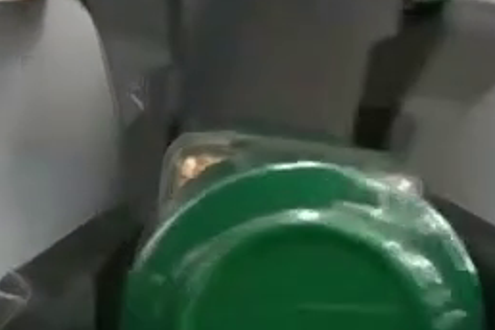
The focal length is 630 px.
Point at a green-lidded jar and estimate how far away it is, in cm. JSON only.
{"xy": [302, 319], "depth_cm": 7.4}
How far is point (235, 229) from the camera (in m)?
0.074
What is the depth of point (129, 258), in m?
0.085
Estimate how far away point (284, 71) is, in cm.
31.4
